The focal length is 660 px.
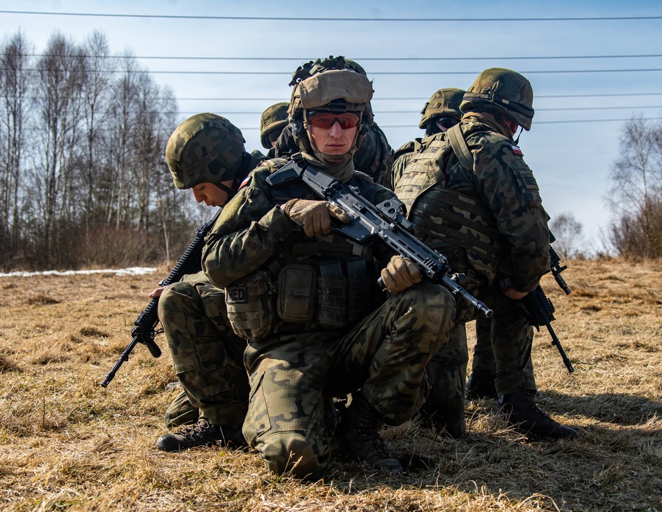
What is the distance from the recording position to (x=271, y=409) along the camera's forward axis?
3.25 metres

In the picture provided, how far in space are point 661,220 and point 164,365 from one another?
14.9 meters

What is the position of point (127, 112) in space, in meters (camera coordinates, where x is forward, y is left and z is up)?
(32.41, 10.06, 7.06)

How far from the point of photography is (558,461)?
11.5ft

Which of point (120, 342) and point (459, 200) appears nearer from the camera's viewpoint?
point (459, 200)

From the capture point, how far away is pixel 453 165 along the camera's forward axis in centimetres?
427

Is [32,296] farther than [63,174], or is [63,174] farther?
[63,174]

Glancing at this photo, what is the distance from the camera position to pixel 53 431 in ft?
13.3

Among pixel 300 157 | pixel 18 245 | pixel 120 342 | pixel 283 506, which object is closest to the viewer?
pixel 283 506

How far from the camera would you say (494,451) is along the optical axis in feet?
11.8

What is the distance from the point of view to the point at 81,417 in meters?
4.34

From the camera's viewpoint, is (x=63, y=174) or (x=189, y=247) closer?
(x=189, y=247)

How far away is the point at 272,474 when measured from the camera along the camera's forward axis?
121 inches

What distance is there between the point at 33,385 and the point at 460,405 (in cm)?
323

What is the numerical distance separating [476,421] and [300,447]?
5.09ft

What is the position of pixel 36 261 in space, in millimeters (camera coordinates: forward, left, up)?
(26734, 11991, -216)

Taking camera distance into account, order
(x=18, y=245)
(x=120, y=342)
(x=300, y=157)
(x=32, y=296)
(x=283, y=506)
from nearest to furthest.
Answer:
1. (x=283, y=506)
2. (x=300, y=157)
3. (x=120, y=342)
4. (x=32, y=296)
5. (x=18, y=245)

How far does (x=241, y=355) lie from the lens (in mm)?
4094

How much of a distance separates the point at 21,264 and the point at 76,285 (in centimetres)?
1297

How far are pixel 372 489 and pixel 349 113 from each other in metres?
2.01

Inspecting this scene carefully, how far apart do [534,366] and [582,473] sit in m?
2.65

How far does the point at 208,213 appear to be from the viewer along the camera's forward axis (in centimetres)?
3747

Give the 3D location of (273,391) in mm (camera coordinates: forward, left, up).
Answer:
(3307, 289, -684)
